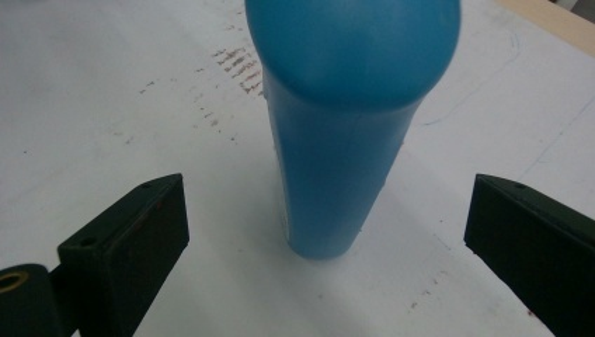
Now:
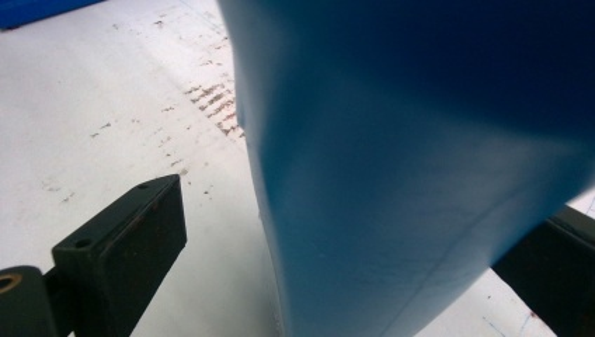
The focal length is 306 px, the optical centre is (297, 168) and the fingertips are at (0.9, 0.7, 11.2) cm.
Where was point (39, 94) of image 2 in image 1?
[93, 55]
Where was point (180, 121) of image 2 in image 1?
[209, 80]
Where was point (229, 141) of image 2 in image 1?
[250, 98]
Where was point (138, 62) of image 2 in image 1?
[171, 27]
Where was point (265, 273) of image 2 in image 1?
[278, 196]
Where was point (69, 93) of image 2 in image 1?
[117, 55]
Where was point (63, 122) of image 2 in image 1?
[116, 80]
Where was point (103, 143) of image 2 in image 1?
[149, 98]
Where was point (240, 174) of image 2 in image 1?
[259, 125]
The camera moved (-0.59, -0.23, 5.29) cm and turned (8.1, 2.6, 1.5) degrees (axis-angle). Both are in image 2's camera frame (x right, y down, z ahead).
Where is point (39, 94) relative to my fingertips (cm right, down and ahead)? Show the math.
Same point in image 1: (93, 55)
Lens distortion: small
Without the rotation = (93, 55) rotated by (-8.1, -2.6, -1.5) degrees = (79, 105)
Disparity in x = 79 - 39 = 40 px
Pixels from centre = 79 - 297 = -218 px
Depth = (focal length * move right - pixels from centre * move ahead) / disparity = (306 * (-0.59) - (-218) * 5.29) / 40 = (-180.54 - (-1153.22)) / 40 = 972.68 / 40 = 24.3 cm
Right of the camera: about -20.7 cm
Down from the camera: about -5.9 cm
Offset = (right, down, depth) - fingertips = (-20.7, -5.9, 24.3) - (0.9, 0.7, 11.2) = (-21.6, -6.6, 13.1) cm
Between the fingers? no
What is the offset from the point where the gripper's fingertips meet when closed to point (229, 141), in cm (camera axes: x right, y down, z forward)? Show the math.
Same point in image 1: (250, 98)
Lens distortion: small
Without the rotation = (250, 98) rotated by (-8.1, -2.6, -1.5) degrees = (236, 143)
Disparity in x = 236 - 229 = 7 px, too small to triangulate
Estimated depth: about 21.4 cm
Right of the camera = (x - centre x) * depth / focal length = (229 - 297) * 21.4 / 306 = -4.8 cm
Down from the camera = (y - centre y) * depth / focal length = (141 - 168) * 21.4 / 306 = -1.9 cm
Offset = (right, down, depth) - fingertips = (-4.8, -1.9, 21.4) - (0.9, 0.7, 11.2) = (-5.7, -2.6, 10.2) cm
Between the fingers? no
